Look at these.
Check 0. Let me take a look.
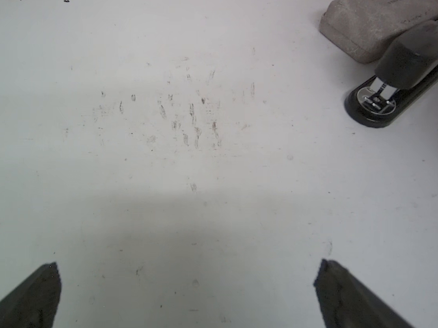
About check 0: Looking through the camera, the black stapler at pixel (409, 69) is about 176 mm away.
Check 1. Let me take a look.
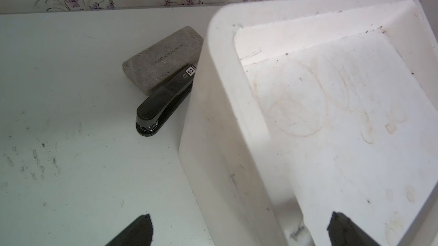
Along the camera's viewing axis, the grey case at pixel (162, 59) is 342 mm out.
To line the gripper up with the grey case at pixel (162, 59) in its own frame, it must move 28 mm up.
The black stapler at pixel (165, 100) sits 253 mm from the gripper's fingertips.
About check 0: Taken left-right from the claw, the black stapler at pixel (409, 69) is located 145 mm to the right.
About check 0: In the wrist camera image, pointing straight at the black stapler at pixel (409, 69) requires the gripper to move up.
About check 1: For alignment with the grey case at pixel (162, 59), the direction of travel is left.
